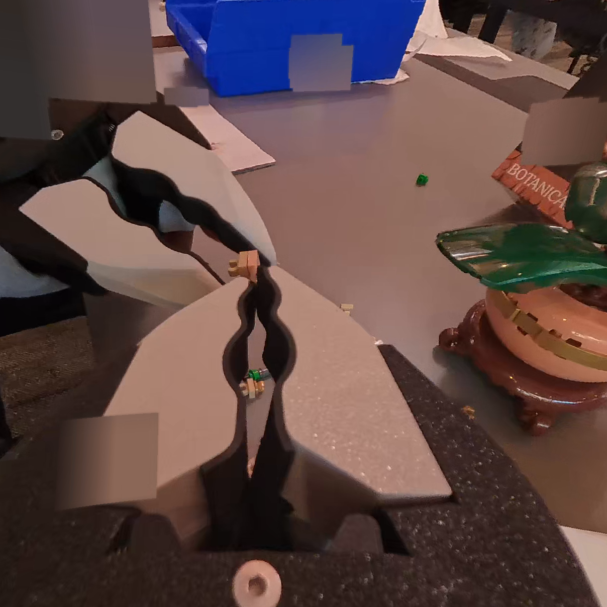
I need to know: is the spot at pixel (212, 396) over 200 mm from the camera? no
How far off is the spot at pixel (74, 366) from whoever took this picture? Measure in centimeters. The spot at pixel (74, 366) sits 98.9 cm from the camera.
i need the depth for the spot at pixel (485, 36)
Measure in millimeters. From the viewpoint of this photo, the spot at pixel (485, 36) is 2288 mm away.
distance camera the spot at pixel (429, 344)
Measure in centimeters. In camera coordinates, the spot at pixel (429, 344) has a depth of 26.2 cm.
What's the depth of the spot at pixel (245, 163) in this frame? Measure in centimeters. Measured from the camera, the spot at pixel (245, 163) is 38.9 cm away.
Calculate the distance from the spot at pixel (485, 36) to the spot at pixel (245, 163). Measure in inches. The spot at pixel (485, 36) and the spot at pixel (245, 163) are 98.6 in apart.
